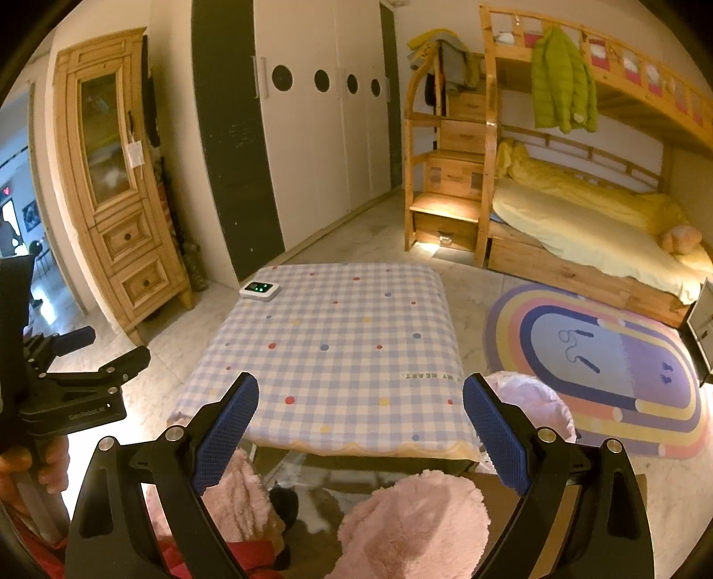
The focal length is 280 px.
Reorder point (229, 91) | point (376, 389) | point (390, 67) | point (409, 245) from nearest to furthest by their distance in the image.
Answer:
1. point (376, 389)
2. point (229, 91)
3. point (409, 245)
4. point (390, 67)

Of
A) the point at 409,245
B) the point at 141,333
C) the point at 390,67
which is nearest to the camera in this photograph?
the point at 141,333

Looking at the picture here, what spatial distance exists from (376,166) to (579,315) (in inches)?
78.43

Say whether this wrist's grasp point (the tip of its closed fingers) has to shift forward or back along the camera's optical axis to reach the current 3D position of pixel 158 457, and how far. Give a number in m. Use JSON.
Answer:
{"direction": "back", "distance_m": 0.076}

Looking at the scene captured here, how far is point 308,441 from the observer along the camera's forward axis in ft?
1.07

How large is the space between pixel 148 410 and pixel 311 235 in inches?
56.07

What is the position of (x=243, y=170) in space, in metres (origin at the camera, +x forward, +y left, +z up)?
(1.151, 0.573, 0.651)

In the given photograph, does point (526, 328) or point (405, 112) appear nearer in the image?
point (526, 328)

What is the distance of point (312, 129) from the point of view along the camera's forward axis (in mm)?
1442

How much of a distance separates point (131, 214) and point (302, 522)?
1.31m

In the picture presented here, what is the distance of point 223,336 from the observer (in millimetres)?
502

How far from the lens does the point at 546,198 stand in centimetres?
141.2

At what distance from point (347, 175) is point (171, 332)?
5.272 feet

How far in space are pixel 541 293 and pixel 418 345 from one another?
1.14m

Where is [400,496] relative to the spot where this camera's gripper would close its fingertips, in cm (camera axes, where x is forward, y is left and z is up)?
(9.6, -4.0, -15.9)

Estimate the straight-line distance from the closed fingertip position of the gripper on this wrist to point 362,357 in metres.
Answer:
0.32

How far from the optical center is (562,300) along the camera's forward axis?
1.15 metres

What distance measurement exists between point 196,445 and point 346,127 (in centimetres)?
210.6

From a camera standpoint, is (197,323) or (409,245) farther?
(409,245)

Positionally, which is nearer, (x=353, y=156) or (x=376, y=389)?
(x=376, y=389)

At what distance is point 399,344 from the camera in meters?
0.46

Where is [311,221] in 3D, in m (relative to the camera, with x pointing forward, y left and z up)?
(1.732, 0.318, 0.534)

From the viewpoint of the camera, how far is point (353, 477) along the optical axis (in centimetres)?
64.1

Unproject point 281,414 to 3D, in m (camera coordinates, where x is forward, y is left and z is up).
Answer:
(0.359, 0.112, -0.160)

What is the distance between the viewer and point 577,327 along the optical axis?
988mm

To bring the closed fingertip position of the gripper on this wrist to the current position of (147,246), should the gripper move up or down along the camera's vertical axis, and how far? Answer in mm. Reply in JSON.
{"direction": "up", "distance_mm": 294}

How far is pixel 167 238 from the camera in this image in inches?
41.54
